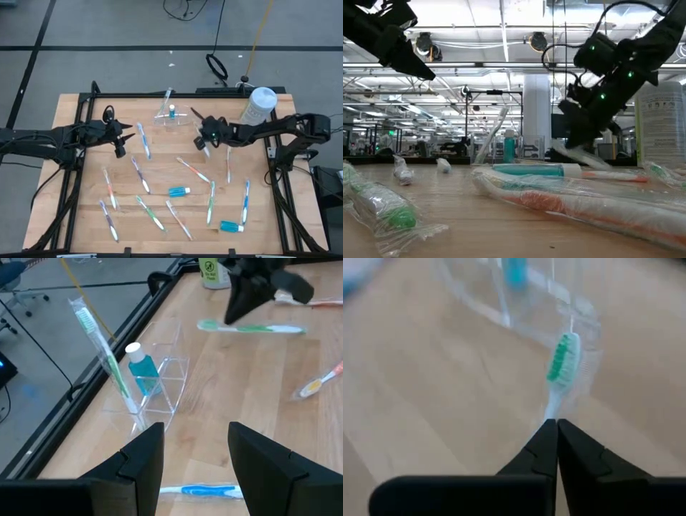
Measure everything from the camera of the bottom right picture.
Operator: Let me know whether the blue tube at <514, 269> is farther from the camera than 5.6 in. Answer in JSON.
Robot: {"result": true}
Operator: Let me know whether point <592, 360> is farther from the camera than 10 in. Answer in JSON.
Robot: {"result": false}
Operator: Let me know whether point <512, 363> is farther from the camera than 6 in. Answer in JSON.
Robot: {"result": true}
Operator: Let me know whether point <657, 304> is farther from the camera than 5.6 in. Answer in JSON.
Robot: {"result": true}
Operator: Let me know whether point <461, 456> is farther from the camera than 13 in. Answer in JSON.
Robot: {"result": false}
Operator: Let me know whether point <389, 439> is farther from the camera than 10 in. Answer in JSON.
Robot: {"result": false}
